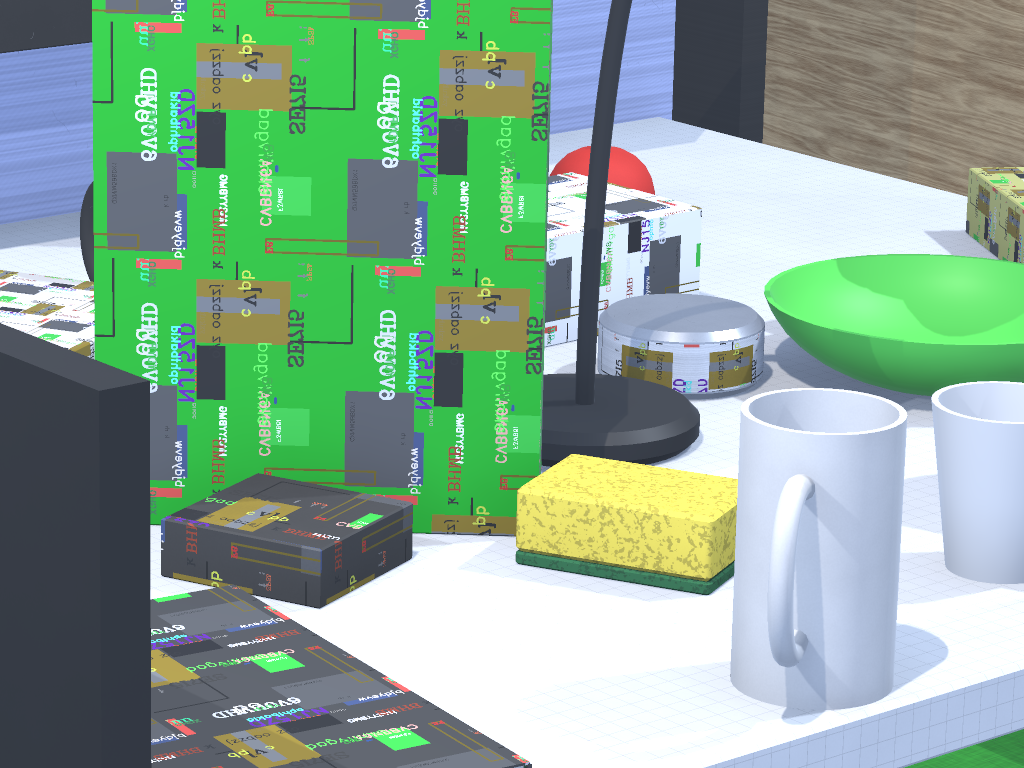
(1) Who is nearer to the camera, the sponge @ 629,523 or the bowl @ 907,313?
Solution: the sponge
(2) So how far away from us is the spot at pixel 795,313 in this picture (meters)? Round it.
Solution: about 2.1 meters
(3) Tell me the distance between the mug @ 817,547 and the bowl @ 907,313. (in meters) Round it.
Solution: about 0.6 meters
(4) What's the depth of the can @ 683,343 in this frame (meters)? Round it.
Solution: about 2.0 meters
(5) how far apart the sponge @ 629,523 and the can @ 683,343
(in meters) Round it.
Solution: about 0.3 meters
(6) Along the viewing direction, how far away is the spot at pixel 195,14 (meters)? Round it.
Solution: about 1.7 meters
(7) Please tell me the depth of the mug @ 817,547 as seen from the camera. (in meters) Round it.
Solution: about 1.5 meters
